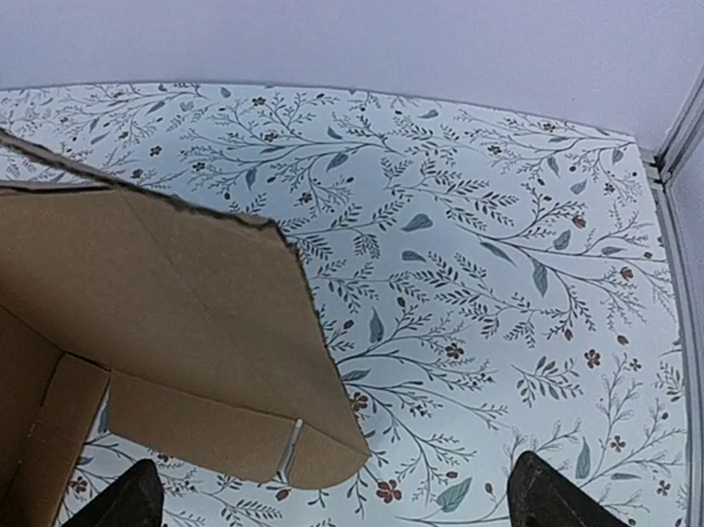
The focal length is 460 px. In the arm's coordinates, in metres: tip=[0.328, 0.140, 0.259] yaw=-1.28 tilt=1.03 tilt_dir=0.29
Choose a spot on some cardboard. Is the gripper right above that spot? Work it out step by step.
Cardboard: pixel (47, 294)
Where the gripper would land: (339, 513)
Gap right in the image: about -0.162 m
Gap up in the image: about 0.102 m
Image right, in the arm's axes = (cos(yaw), sin(yaw)) = (cos(-1.28), sin(-1.28)) = (0.287, -0.958)
Image up, in the arm's axes = (-sin(yaw), cos(yaw)) = (0.958, 0.287)
Move = gap right * image right + gap up * image up = -0.162 * (0.287, -0.958) + 0.102 * (0.958, 0.287) = (0.051, 0.184) m
Target = tip + move = (0.328, 0.140) + (0.051, 0.184) = (0.379, 0.324) m
Length of the move = sqrt(0.051^2 + 0.184^2) = 0.191 m
Lined up (within 0.02 m)? 0.191 >= 0.02, so no
